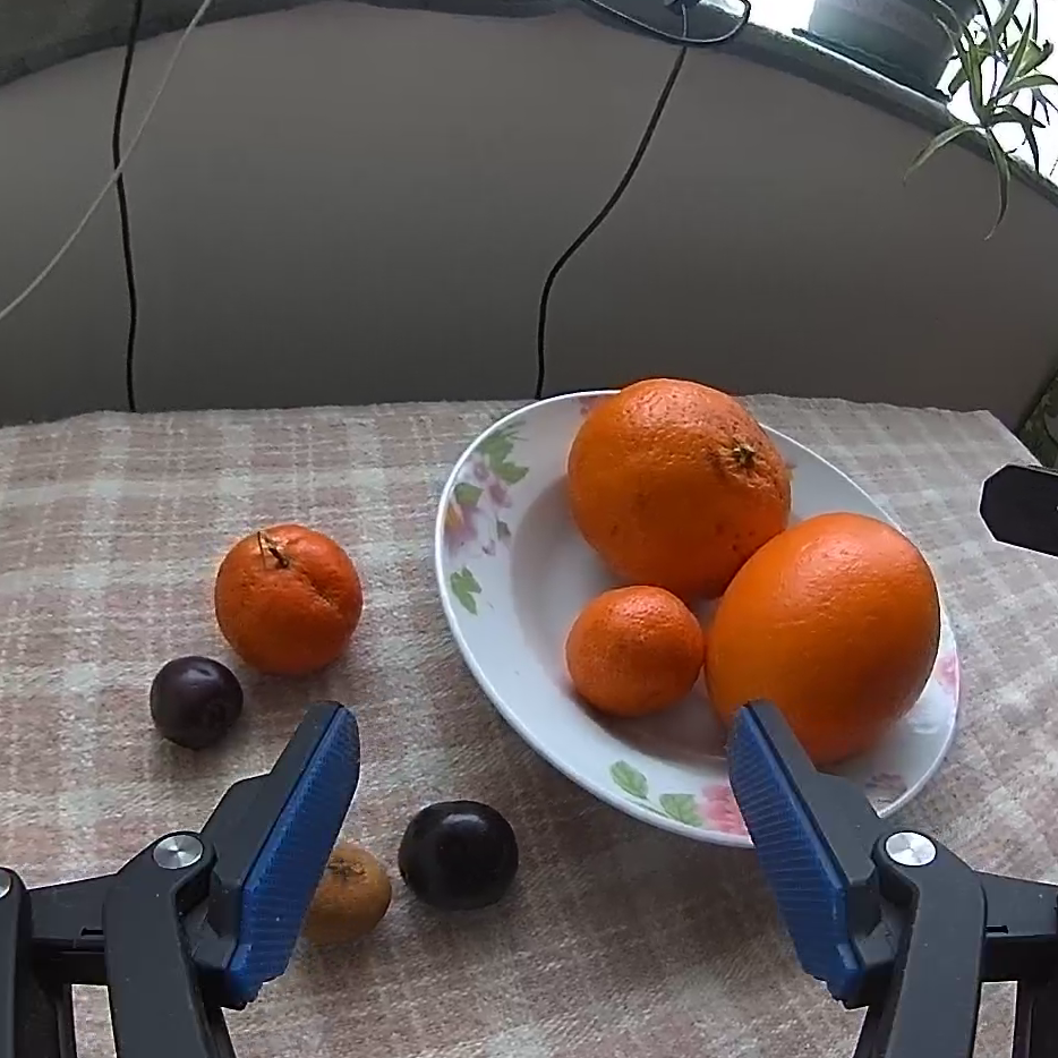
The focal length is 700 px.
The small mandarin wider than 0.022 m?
yes
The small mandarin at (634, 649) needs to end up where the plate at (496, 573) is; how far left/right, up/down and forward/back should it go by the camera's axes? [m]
left 0.037 m, up 0.018 m, forward 0.027 m
